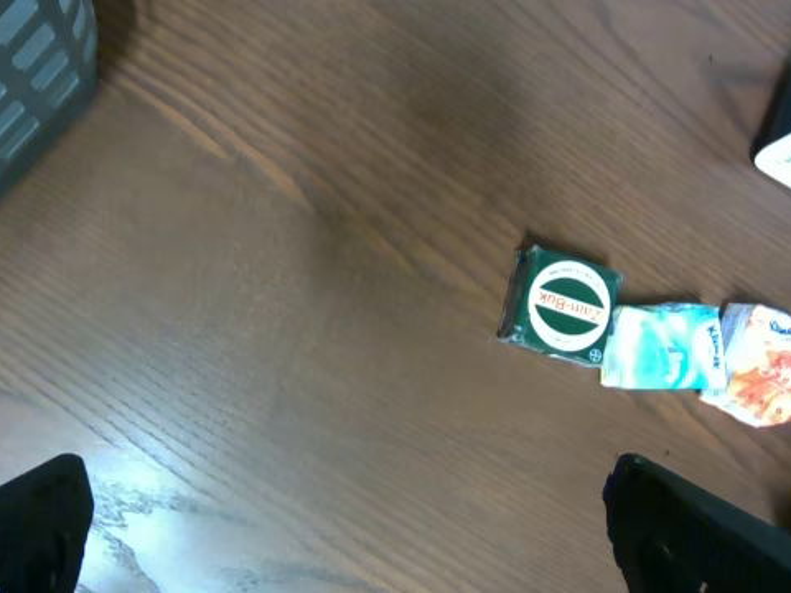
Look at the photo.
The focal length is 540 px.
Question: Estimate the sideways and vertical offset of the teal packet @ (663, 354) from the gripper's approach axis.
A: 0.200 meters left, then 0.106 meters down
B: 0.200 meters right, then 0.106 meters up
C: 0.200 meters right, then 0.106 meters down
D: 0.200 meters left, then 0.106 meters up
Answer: C: 0.200 meters right, then 0.106 meters down

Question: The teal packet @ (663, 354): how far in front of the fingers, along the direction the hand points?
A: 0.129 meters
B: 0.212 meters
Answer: B: 0.212 meters

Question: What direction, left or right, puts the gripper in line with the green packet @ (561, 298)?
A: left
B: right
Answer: B: right

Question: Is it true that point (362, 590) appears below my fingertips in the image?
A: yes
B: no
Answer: A: yes

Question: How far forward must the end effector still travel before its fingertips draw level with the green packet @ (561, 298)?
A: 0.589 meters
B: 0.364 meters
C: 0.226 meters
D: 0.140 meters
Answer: C: 0.226 meters

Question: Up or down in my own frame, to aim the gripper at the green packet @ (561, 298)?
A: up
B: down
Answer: B: down

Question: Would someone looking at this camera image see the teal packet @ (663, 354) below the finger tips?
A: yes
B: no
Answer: B: no

